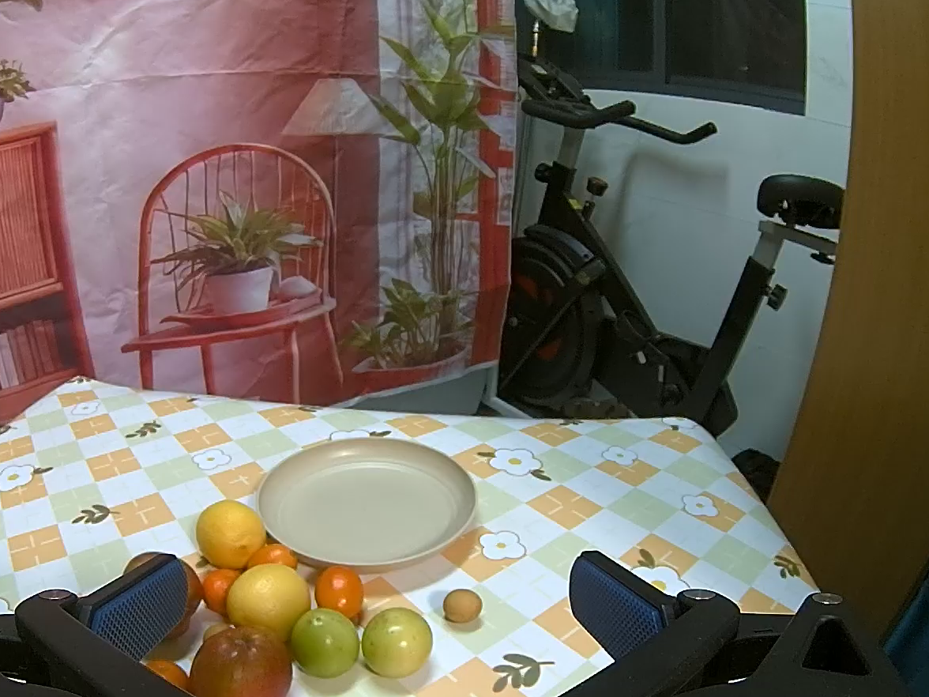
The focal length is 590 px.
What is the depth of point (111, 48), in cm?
78.0
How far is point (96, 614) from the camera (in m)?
0.089
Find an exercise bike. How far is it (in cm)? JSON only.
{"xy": [578, 325], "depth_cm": 144.6}
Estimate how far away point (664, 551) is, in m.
0.476
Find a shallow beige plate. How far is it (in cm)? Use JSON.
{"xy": [363, 502], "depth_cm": 54.9}
